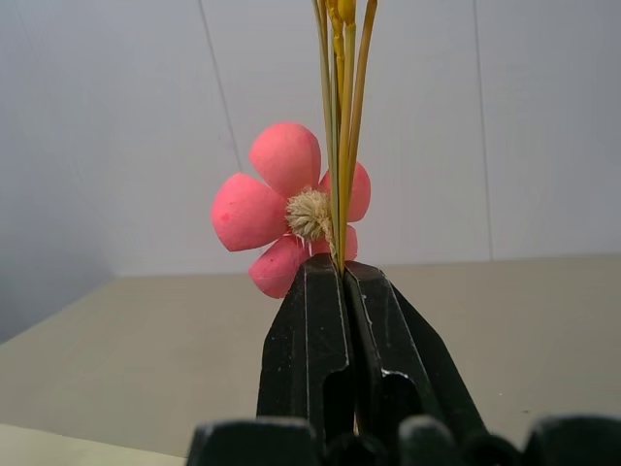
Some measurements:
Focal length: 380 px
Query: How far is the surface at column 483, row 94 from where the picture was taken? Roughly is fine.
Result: Somewhere near 19 inches.
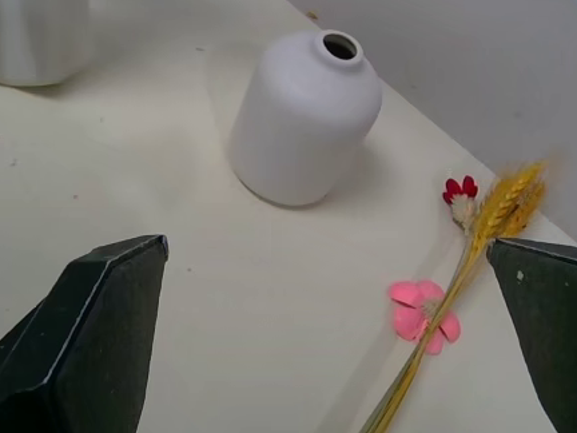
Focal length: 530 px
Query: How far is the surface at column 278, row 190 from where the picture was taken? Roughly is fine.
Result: Somewhere near 12 inches.
